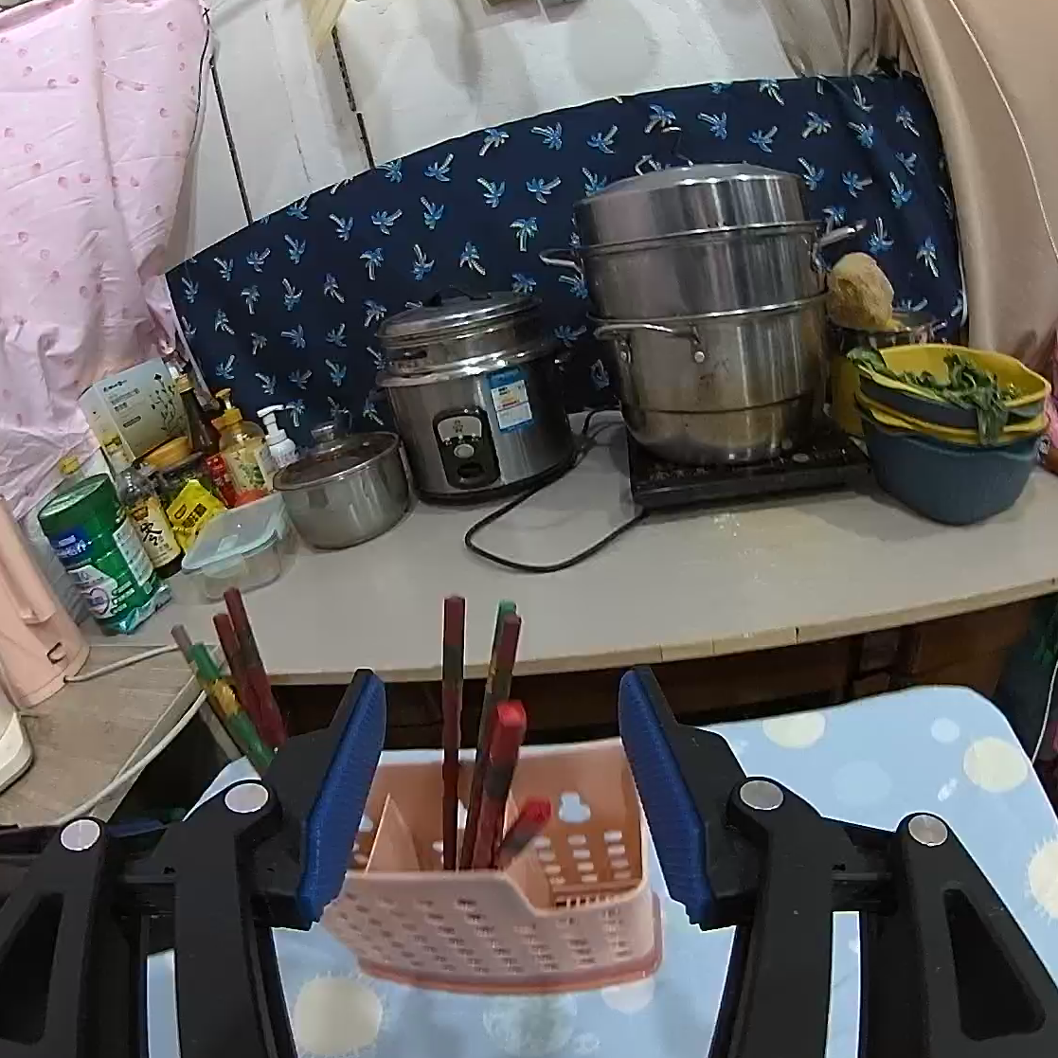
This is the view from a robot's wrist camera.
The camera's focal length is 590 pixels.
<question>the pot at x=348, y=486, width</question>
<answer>Approx. 17.8 cm.</answer>
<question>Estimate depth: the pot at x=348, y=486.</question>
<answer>Approx. 74.7 cm.</answer>
